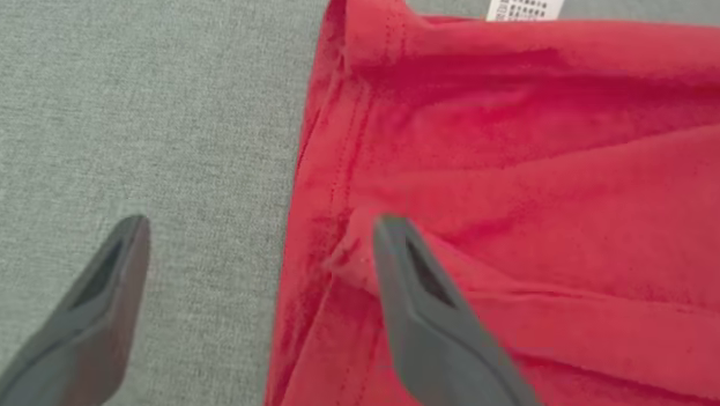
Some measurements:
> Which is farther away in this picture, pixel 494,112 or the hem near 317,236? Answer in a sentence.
Pixel 494,112 is the farther one.
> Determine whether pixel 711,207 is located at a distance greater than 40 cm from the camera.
No.
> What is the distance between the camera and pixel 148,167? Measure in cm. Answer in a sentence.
It's roughly 18.2 cm from the lens.
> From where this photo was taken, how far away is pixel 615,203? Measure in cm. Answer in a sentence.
I'd estimate 19.2 cm.
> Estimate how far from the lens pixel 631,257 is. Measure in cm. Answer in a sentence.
Its depth is about 18.3 cm.
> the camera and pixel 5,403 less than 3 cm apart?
No.
